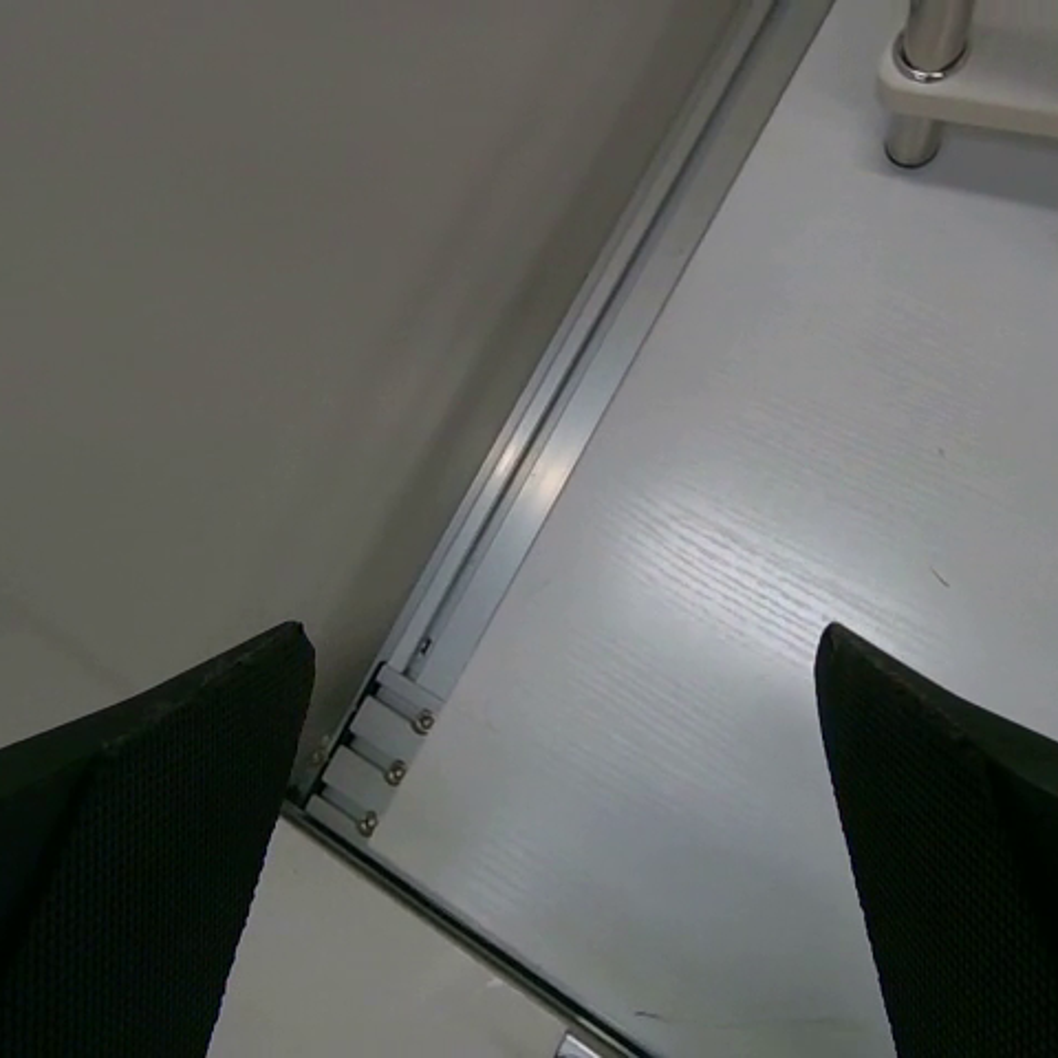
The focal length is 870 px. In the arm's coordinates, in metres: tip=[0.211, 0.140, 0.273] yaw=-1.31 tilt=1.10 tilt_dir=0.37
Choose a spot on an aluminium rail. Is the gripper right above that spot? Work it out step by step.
Aluminium rail: pixel (549, 463)
Where the gripper would land: (700, 686)
Error right in the image ≈ -0.074 m
Error up in the image ≈ 0.113 m
Image right, in the arm's axes = (cos(yaw), sin(yaw)) = (cos(-1.31), sin(-1.31)) = (0.258, -0.966)
Image up, in the arm's axes = (-sin(yaw), cos(yaw)) = (0.966, 0.258)
Move = error right × image right + error up × image up = -0.074 × (0.258, -0.966) + 0.113 × (0.966, 0.258) = (0.090, 0.101) m
Goal = tip + move = (0.211, 0.140) + (0.090, 0.101) = (0.301, 0.241) m
Distance to move = √(0.090² + 0.101²) = 0.135 m
Lined up (within 0.02 m)? 0.135 ≥ 0.02, so no
